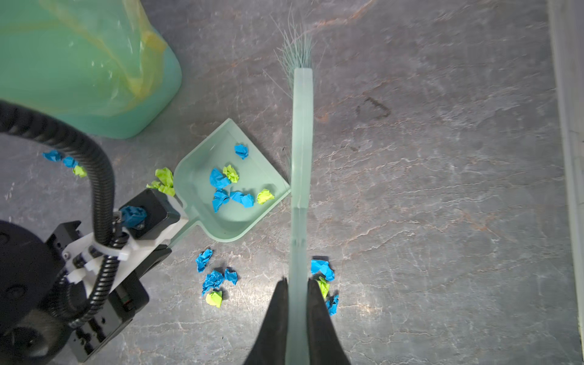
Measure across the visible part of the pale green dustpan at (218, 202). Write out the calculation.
Real span ≈ 13.9 cm
Edges: (181, 161), (245, 233)
Span in pixels = √((245 - 181)² + (233 - 161)²) = 96 px
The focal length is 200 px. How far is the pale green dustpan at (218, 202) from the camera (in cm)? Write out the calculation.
Depth = focal length × real span / span in pixels = 200 × 13.9 / 96 = 29.0 cm
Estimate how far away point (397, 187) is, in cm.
29.3
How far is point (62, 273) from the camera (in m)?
0.17
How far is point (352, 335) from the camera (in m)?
0.29
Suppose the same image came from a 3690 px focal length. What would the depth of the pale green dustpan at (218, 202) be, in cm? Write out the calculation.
Depth = focal length × real span / span in pixels = 3690 × 13.9 / 96 = 534.3 cm
